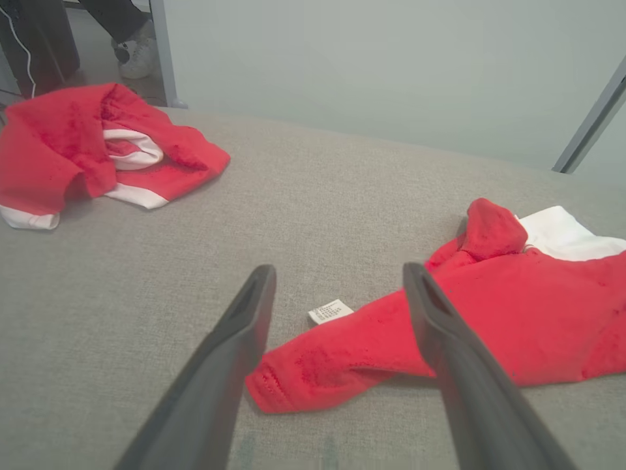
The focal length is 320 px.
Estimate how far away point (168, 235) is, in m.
0.264
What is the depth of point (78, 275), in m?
0.228
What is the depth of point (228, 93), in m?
0.746
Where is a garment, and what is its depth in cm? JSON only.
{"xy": [92, 144], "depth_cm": 27.8}
